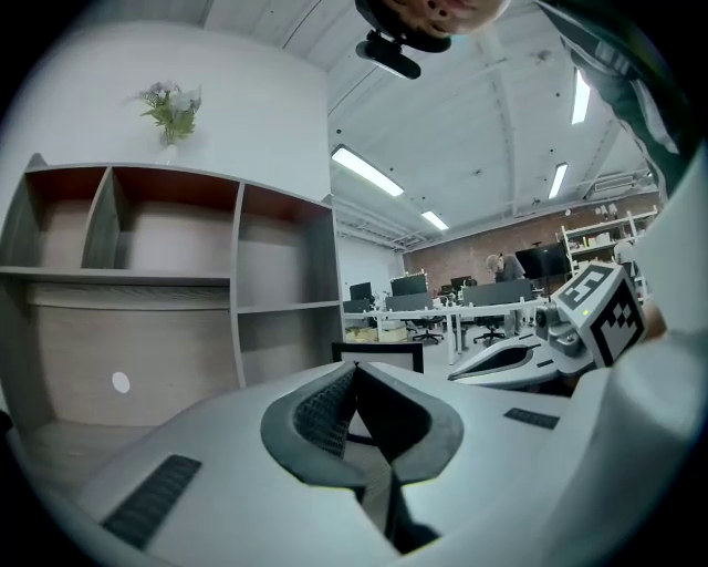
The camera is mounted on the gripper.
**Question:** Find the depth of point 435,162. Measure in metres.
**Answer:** 3.076

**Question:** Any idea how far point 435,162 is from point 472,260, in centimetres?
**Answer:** 455.4

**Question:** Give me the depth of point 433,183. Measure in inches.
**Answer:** 148.7

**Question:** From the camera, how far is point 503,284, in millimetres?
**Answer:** 2491

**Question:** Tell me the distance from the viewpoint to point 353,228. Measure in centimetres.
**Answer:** 580.2

